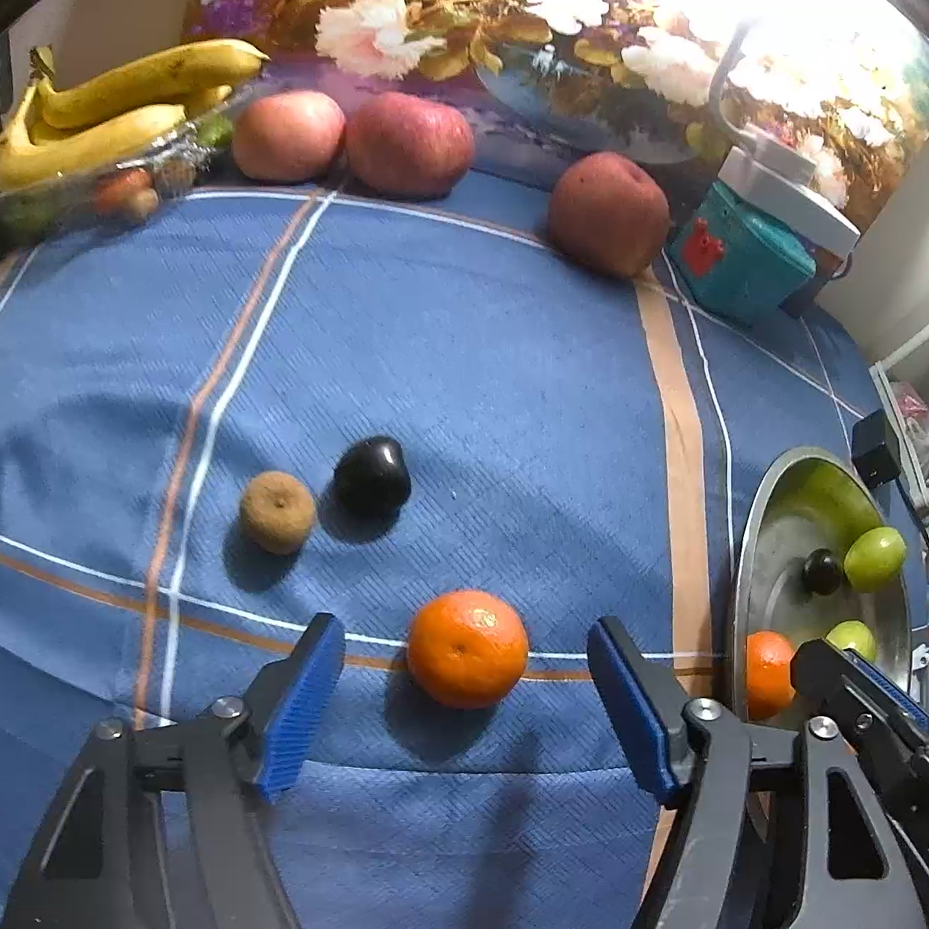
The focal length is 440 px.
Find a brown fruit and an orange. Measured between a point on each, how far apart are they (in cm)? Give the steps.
Brown fruit: at (607, 208), depth ≈ 19.1 cm
Orange: at (468, 647), depth ≈ 11.7 cm
Gap across the image ≈ 21.6 cm
Depth gap = 19.1 - 11.7 = 7.4 cm
Total distance = √(gap across the image² + depth gap²) = √(21.6² + 7.4²) = 22.8 cm
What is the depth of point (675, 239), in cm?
28.0
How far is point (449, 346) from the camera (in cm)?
18.3
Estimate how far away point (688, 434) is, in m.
0.20
